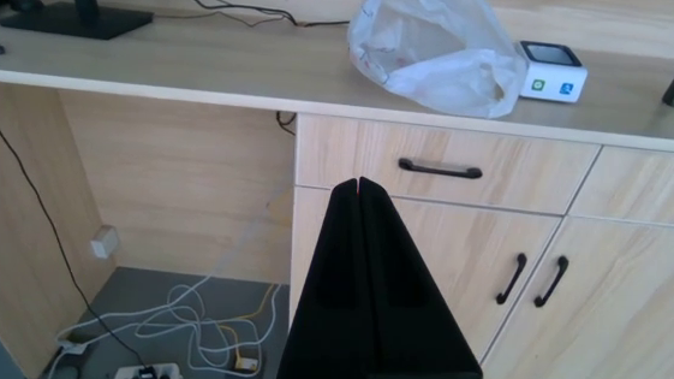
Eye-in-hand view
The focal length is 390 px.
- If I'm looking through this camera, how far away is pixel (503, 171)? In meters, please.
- 0.644 m.
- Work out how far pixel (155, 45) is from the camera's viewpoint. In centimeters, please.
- 73.7 cm.
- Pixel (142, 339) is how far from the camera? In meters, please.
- 1.323 m.
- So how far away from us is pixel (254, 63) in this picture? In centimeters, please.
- 69.7 cm.
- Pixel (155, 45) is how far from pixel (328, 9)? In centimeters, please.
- 44.5 cm.
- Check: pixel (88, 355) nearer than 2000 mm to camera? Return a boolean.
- True
